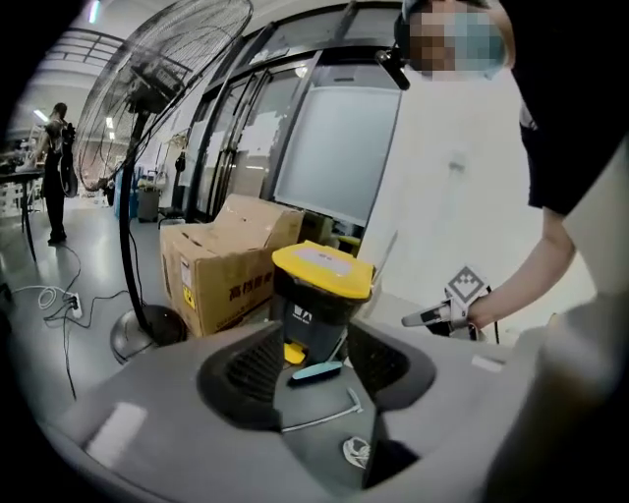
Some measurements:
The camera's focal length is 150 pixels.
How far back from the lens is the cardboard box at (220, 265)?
Close to 52.0 cm.
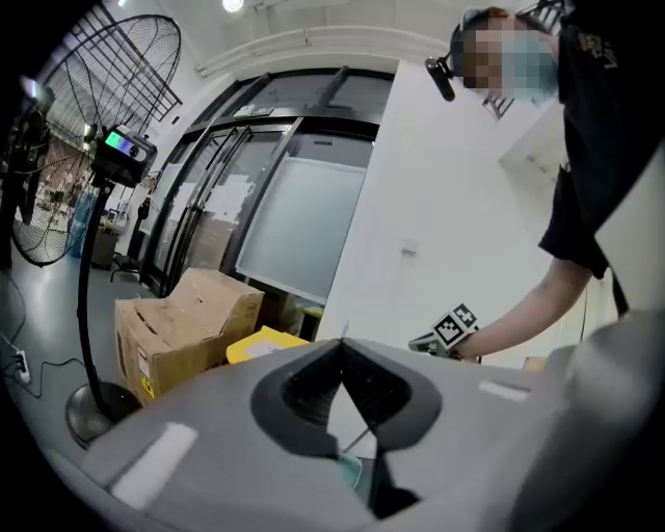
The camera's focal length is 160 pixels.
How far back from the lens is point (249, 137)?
Close to 151.5 cm.
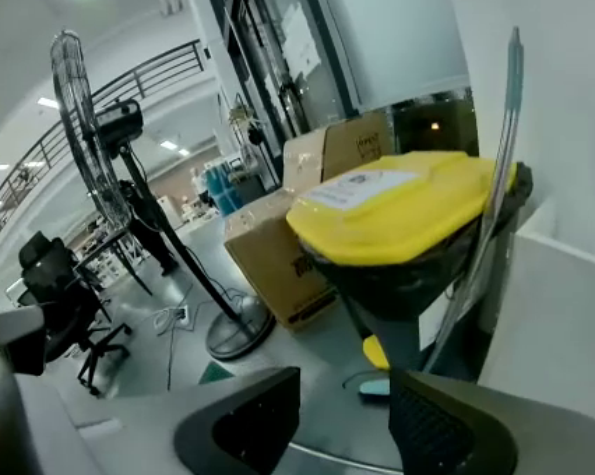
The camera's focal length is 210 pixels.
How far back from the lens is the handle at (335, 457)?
Close to 37.0 cm.
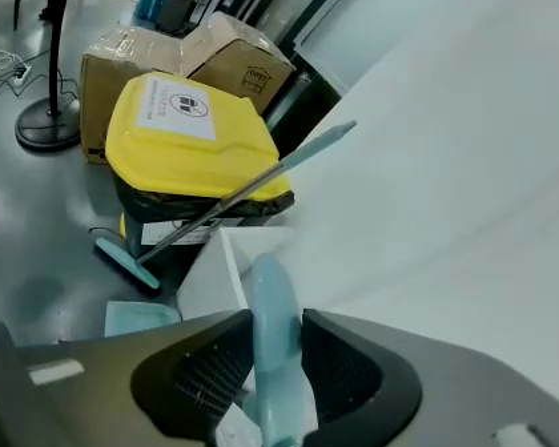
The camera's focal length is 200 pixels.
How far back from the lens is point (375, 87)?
Close to 30.4 cm.
